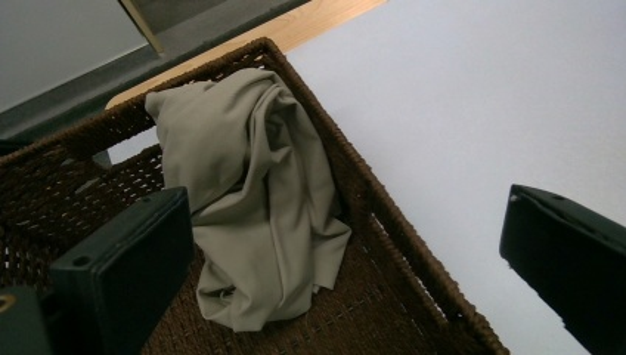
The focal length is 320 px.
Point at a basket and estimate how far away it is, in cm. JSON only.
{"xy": [394, 309], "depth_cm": 25.4}
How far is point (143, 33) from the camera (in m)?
1.25
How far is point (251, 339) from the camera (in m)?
0.26
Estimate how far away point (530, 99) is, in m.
0.34
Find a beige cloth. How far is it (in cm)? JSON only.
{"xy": [244, 154], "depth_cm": 19.9}
